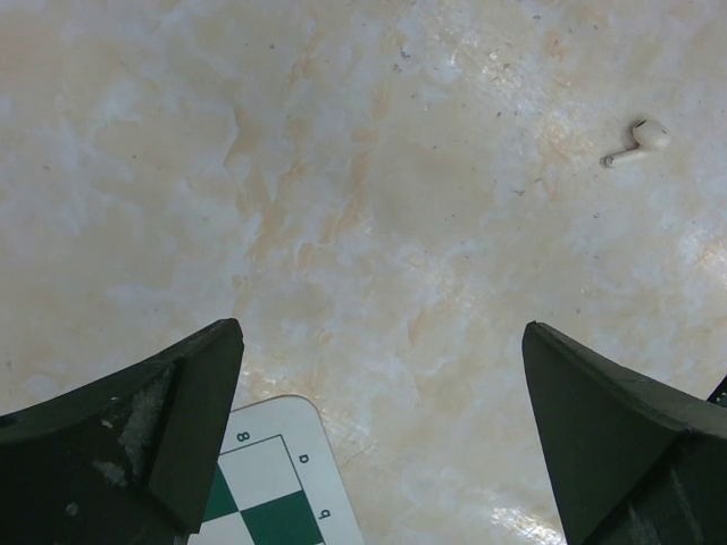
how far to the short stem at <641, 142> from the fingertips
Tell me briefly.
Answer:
My estimate: 0.187 meters.
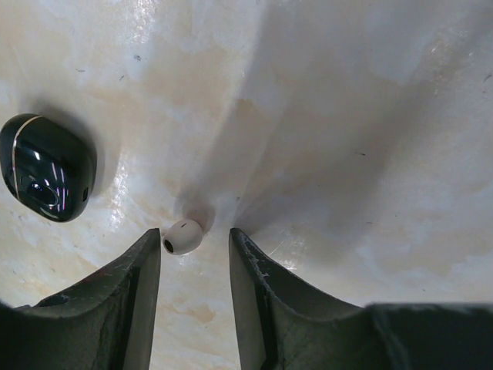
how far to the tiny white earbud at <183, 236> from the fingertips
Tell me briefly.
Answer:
My estimate: 0.005 meters.
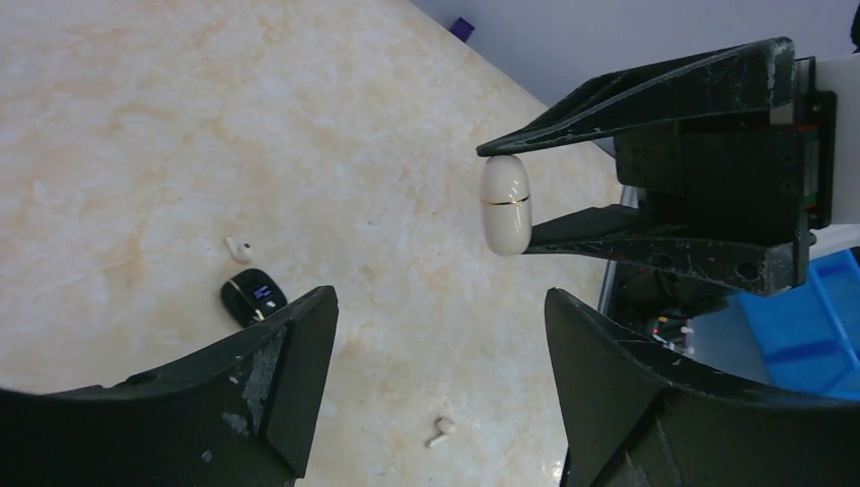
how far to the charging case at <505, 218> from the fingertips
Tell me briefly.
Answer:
My estimate: 0.058 meters.
